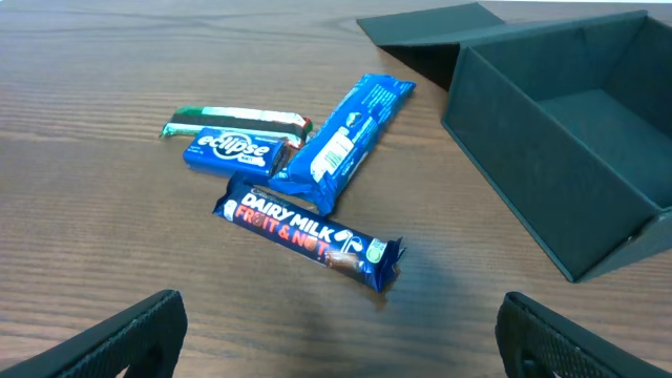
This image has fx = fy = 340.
In the tool frame, the up-or-down offset from the tool line to the container located at (572, 138) is 1.1 cm up.
In the left-right direction, the container located at (572, 138) is displaced from the claw by 14.1 cm right.
To be level with the container located at (572, 138), the gripper must still advance 12.6 cm.
